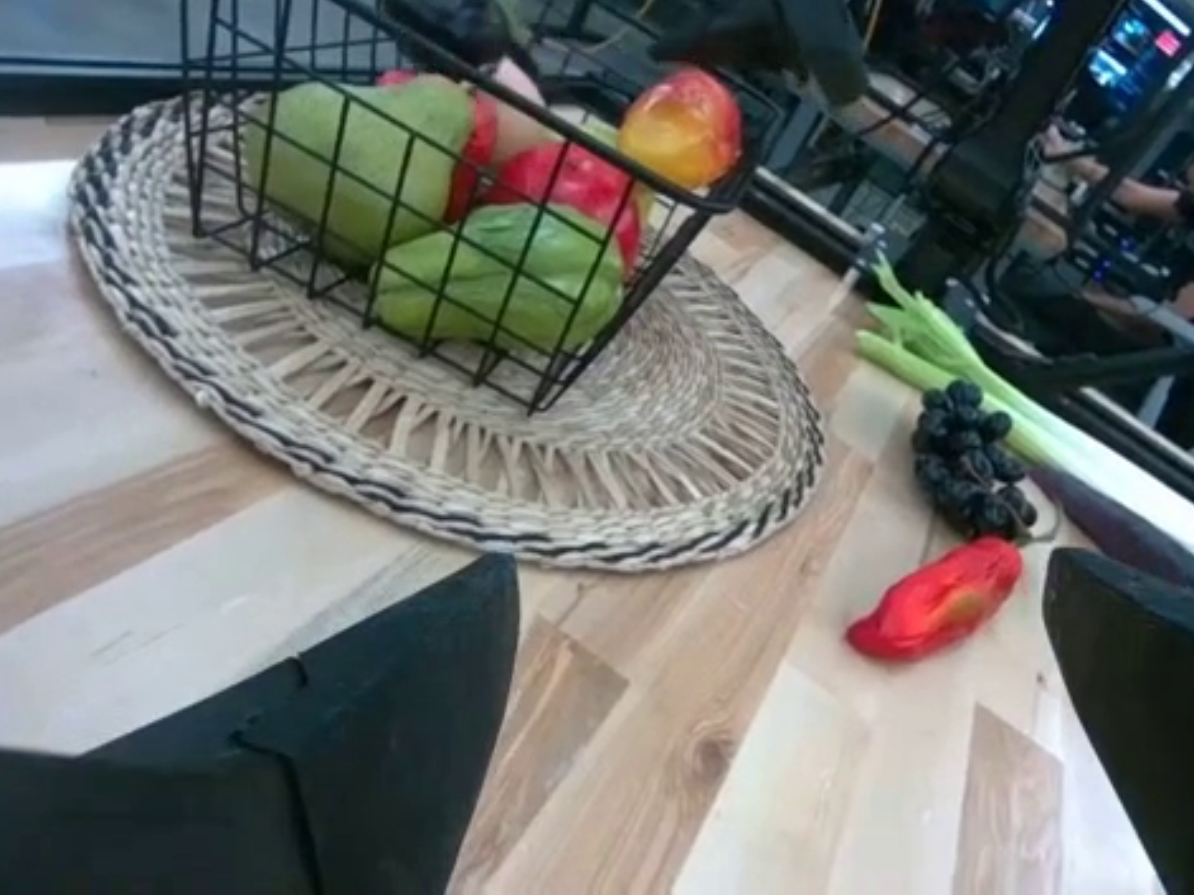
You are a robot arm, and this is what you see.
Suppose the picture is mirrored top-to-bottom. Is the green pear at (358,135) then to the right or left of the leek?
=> left
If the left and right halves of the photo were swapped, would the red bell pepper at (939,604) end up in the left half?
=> yes
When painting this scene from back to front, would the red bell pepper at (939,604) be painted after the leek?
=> yes
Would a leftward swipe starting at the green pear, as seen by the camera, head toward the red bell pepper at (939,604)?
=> no
